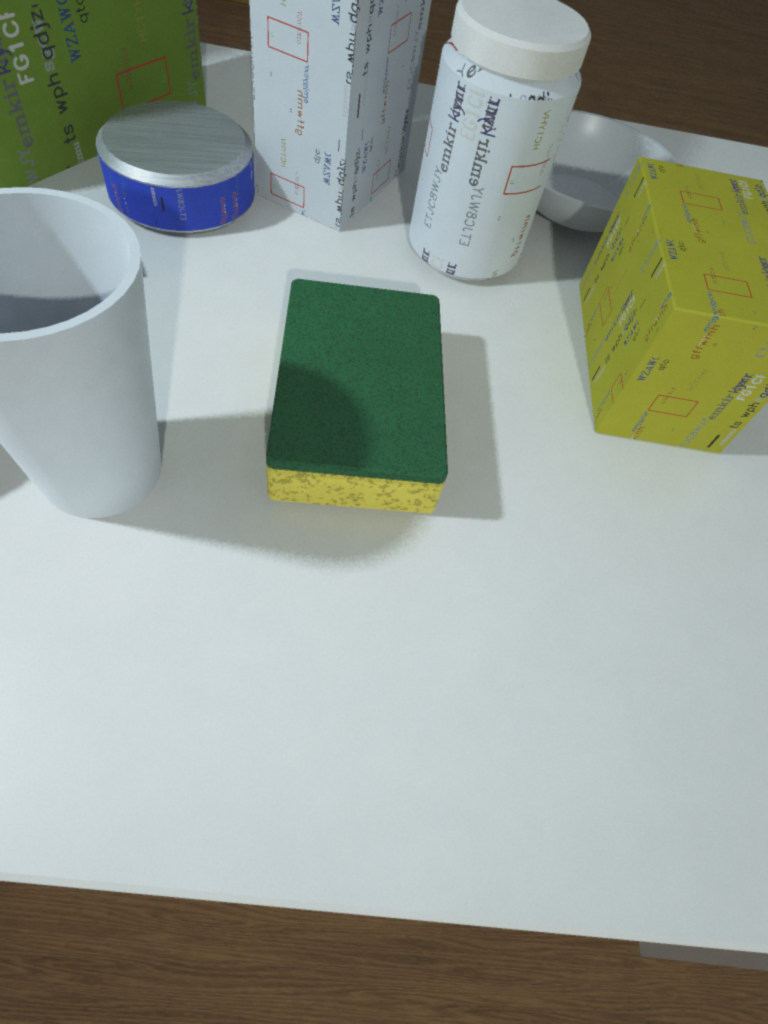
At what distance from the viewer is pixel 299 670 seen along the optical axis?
0.23 meters

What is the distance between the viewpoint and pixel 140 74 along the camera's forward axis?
1.259ft

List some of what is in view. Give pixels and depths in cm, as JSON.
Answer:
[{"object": "cup", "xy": [80, 363], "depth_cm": 18.3}, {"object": "box", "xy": [679, 308], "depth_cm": 25.4}]

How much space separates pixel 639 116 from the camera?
1983 millimetres

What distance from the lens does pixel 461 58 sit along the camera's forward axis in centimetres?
28.9

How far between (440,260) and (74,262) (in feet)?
0.68

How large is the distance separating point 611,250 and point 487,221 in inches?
2.69

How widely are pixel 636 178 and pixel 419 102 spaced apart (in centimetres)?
24.3

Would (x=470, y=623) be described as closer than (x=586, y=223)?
Yes

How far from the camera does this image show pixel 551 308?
14.54 inches

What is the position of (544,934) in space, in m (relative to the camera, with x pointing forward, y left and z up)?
(0.760, -0.194, -0.511)

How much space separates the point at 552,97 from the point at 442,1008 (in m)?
0.86

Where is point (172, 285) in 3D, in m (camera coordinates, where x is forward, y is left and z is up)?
(0.337, 0.113, 0.122)

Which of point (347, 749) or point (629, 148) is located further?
point (629, 148)

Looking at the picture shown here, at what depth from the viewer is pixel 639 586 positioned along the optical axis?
0.898 ft

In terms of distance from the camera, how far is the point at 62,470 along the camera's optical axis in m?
0.22

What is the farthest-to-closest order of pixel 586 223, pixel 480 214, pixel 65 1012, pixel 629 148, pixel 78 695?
pixel 65 1012
pixel 629 148
pixel 586 223
pixel 480 214
pixel 78 695

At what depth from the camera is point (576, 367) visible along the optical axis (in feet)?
1.13
